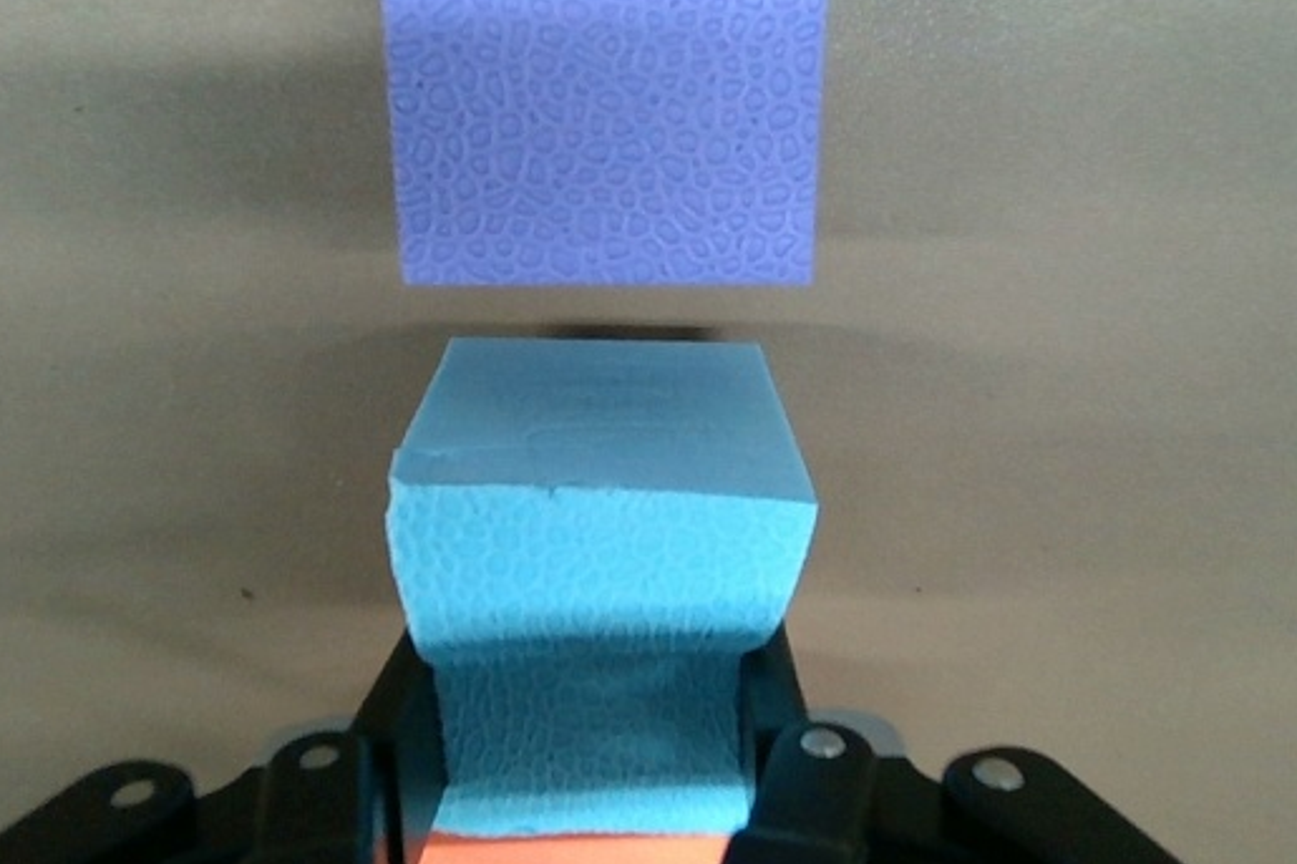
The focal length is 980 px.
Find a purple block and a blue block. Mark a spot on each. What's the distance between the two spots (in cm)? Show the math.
Purple block: pixel (598, 66), depth ≈ 13.1 cm
Blue block: pixel (593, 595), depth ≈ 14.4 cm
Offset in the image plane ≈ 7.5 cm
Depth offset = 14.4 − 13.1 = 1.3 cm
Distance = √(offset in the image plane² + depth offset²) = √(7.5² + 1.3²) = 7.6 cm
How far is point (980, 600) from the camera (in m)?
0.228
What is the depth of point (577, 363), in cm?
18.2
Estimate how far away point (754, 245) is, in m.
0.141
